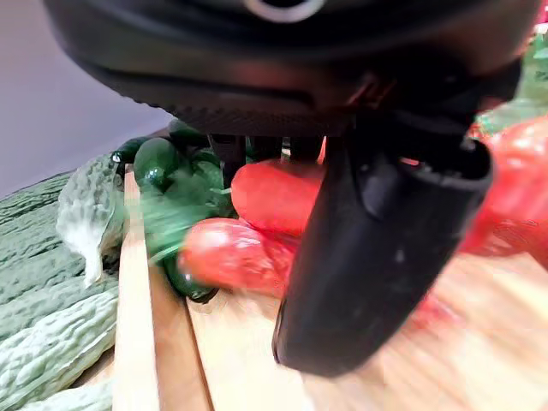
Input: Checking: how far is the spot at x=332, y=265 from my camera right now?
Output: 6.1 centimeters.
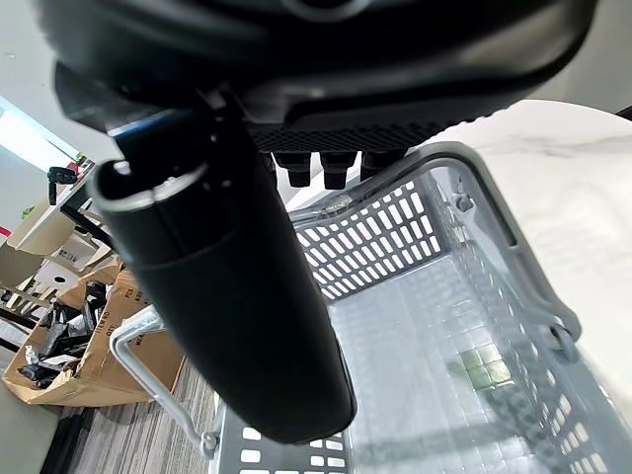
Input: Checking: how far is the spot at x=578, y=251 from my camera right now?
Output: 33.9 centimeters.
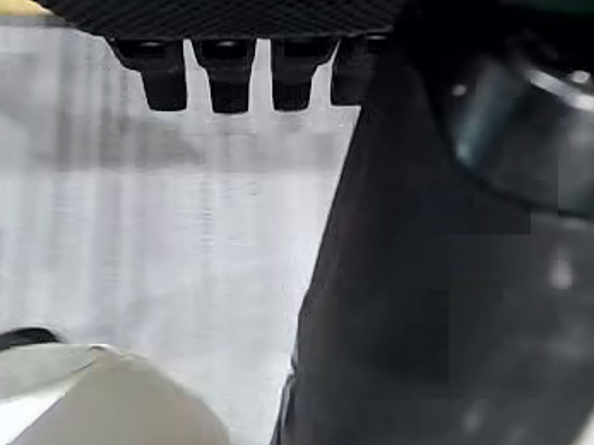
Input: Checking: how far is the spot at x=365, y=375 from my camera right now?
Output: 7.3 centimeters.
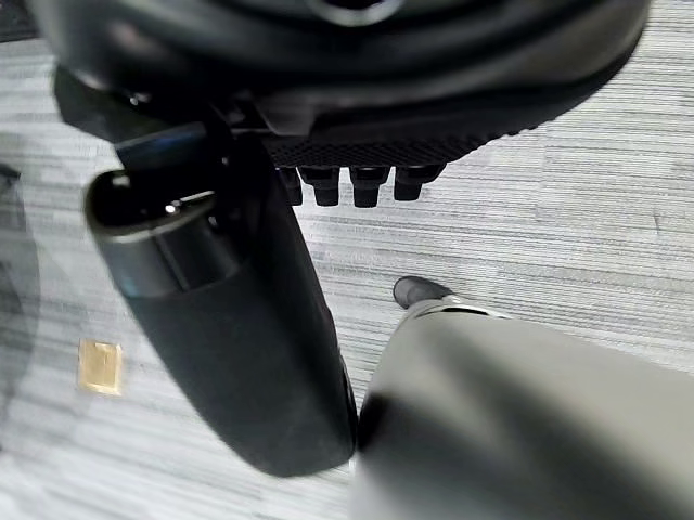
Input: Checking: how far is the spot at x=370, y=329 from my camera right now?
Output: 62.3 centimeters.
